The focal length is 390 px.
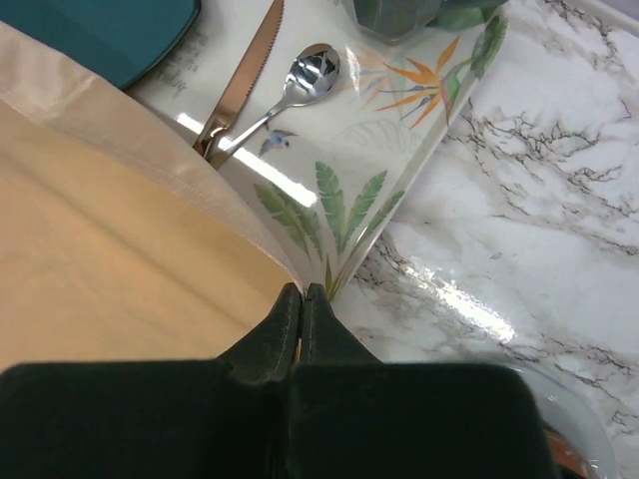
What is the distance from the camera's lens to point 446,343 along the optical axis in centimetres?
29.1

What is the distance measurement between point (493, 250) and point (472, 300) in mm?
40

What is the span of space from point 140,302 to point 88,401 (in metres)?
0.33

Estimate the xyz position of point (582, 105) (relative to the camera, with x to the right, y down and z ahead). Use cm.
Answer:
(18.8, -9.8, 27.9)

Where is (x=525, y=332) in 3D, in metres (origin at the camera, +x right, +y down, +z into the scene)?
(0.147, 0.066, 0.282)

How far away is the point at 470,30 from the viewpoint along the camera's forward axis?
0.28 metres

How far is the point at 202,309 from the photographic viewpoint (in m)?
0.32

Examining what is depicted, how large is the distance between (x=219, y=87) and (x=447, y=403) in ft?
1.08

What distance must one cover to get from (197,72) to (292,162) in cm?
11.0

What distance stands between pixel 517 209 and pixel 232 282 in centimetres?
22.2

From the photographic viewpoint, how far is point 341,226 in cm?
30.1

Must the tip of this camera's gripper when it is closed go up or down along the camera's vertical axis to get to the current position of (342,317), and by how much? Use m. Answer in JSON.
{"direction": "down", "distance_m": 0.040}

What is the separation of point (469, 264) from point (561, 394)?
110 millimetres

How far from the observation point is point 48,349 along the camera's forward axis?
0.34m

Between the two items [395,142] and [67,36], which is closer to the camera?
[395,142]

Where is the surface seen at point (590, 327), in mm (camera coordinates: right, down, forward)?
(190, 61, 275)

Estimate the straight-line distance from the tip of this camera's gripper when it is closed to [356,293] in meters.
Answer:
0.16

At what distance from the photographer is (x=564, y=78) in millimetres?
281

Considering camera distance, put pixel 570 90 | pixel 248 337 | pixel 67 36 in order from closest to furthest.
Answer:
pixel 248 337 < pixel 570 90 < pixel 67 36

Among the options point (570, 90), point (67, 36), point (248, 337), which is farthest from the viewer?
point (67, 36)

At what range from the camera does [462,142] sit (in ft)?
0.96

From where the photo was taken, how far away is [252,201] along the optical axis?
0.31 meters

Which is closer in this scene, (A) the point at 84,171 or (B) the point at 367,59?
(B) the point at 367,59

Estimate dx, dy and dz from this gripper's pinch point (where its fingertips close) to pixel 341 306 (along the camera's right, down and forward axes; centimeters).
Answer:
(2.1, 3.1, 15.6)

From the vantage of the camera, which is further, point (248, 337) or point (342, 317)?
point (342, 317)

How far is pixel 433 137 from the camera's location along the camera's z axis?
29.1 centimetres

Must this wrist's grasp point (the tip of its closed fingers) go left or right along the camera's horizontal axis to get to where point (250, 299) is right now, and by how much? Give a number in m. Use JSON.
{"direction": "left", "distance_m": 0.050}
